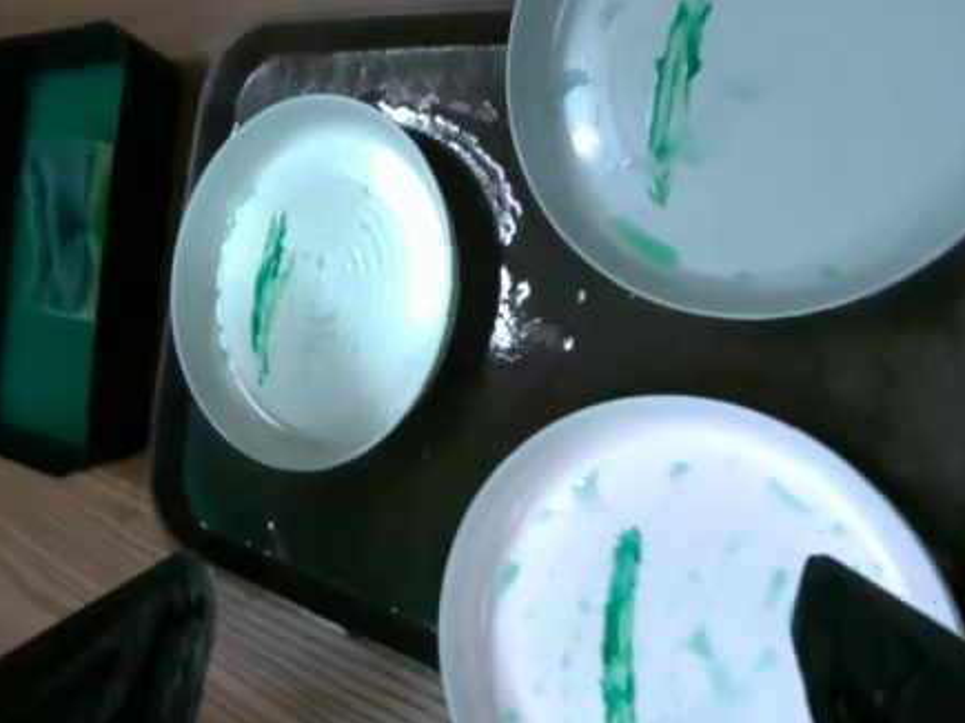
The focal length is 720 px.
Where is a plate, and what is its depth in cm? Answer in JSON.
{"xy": [651, 517], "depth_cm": 27.9}
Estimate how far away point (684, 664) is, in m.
0.266
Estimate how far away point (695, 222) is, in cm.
27.8
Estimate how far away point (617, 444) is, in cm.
28.3
